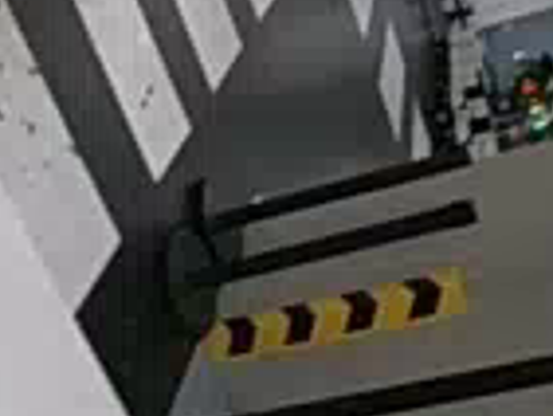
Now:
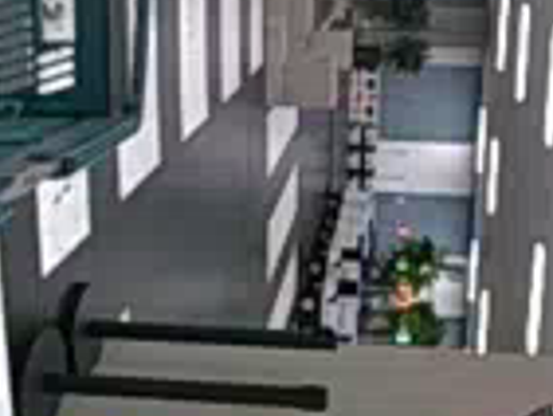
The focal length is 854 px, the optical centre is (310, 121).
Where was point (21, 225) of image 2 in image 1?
[114, 140]
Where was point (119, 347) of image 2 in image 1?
[258, 229]
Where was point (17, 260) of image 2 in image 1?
[121, 177]
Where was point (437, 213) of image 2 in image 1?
[548, 28]
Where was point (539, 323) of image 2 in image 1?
out of view
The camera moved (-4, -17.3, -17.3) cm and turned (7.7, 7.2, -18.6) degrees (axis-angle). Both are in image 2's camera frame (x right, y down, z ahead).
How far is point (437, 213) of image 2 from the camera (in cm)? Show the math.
Same point in image 1: (548, 28)
Lens distortion: small
With the camera's turn undone = (548, 28) rotated by (-7.7, -7.2, 18.6) degrees = (436, 204)
Shift in y = 204 - 213 = -9 px, too small to triangulate
Depth: about 1160.9 cm
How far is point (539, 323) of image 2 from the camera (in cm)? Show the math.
Same point in image 1: out of view, so can't triangulate
Depth: about 851.5 cm
